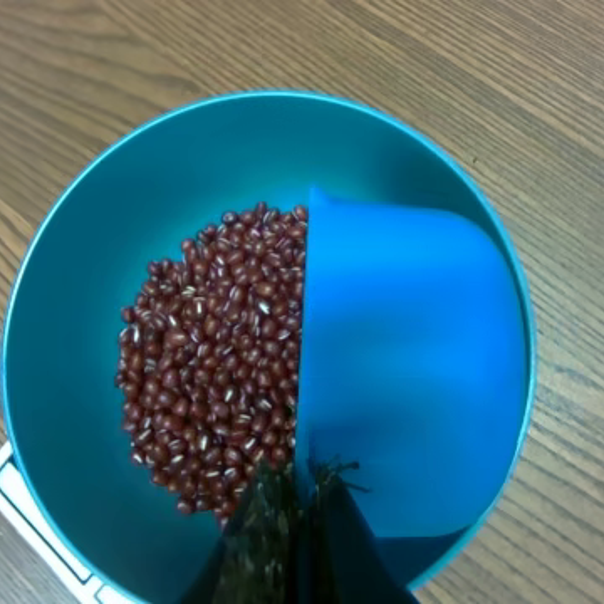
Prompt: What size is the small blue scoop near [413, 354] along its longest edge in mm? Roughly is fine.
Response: around 72 millimetres

